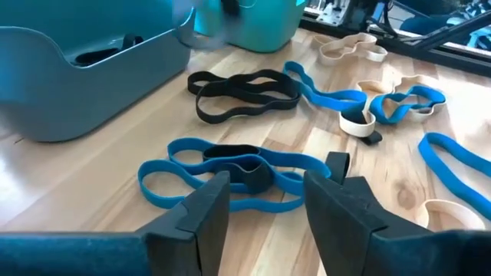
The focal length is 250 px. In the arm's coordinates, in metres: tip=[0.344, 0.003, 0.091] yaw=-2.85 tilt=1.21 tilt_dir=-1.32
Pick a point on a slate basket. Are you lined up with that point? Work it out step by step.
Slate basket: at (62, 94)
Spot straight below the gripper: (245, 273)
Error right in the image: about -0.163 m
Error up in the image: about 0.113 m
Image right, in the arm's axes = (cos(yaw), sin(yaw)) = (cos(-2.85), sin(-2.85)) = (-0.958, -0.287)
Image up, in the arm's axes = (-sin(yaw), cos(yaw)) = (0.287, -0.958)
Move = error right * image right + error up * image up = -0.163 * (-0.958, -0.287) + 0.113 * (0.287, -0.958) = (0.189, -0.061) m
Goal = tip + move = (0.344, 0.003) + (0.189, -0.061) = (0.533, -0.058) m
Distance to move = sqrt(0.189^2 + (-0.061)^2) = 0.199 m
Lined up (within 0.02 m)? 0.199 >= 0.02, so no
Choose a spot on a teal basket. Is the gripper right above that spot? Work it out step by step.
Teal basket: at (271, 16)
Spot straight below the gripper: (245, 273)
Error right in the image: about 0.031 m
Error up in the image: about 0.356 m
Image right, in the arm's axes = (cos(yaw), sin(yaw)) = (cos(-2.85), sin(-2.85)) = (-0.958, -0.287)
Image up, in the arm's axes = (-sin(yaw), cos(yaw)) = (0.287, -0.958)
Move = error right * image right + error up * image up = 0.031 * (-0.958, -0.287) + 0.356 * (0.287, -0.958) = (0.072, -0.350) m
Goal = tip + move = (0.344, 0.003) + (0.072, -0.350) = (0.416, -0.347) m
Distance to move = sqrt(0.072^2 + (-0.350)^2) = 0.357 m
Lined up (within 0.02 m)? 0.357 >= 0.02, so no
